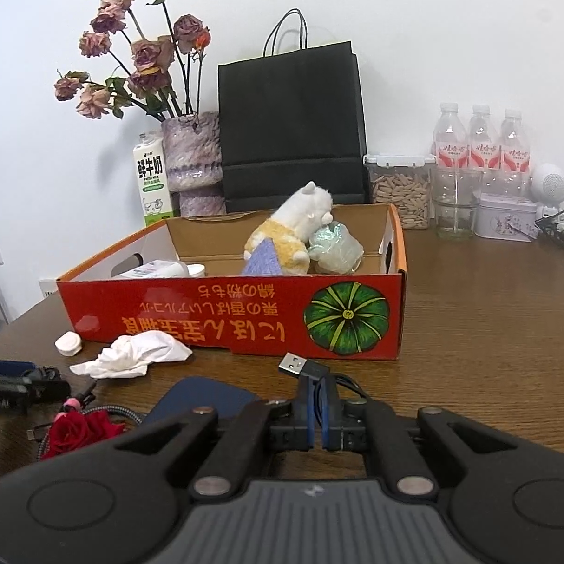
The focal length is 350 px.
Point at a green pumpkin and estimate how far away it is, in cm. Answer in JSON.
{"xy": [346, 316], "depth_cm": 23.7}
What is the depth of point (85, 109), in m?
0.458
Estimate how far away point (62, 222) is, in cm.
88.7
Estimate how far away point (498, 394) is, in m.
0.207
